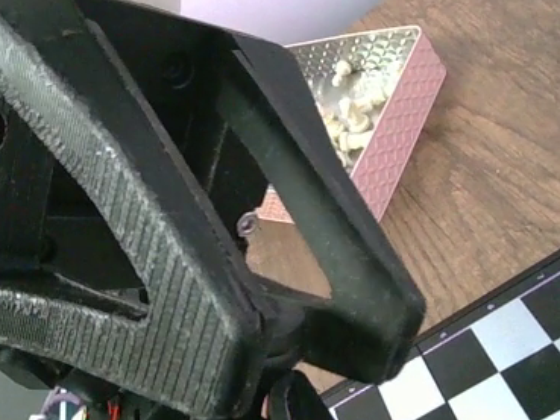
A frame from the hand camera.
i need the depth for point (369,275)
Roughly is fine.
9 centimeters.
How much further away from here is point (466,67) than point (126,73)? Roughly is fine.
41 centimeters.
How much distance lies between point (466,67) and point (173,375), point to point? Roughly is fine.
48 centimeters.
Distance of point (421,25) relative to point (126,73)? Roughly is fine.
53 centimeters.
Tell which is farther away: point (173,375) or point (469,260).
Point (469,260).
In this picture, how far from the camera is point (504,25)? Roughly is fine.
50 centimeters.
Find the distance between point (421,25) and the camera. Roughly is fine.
57 centimeters.
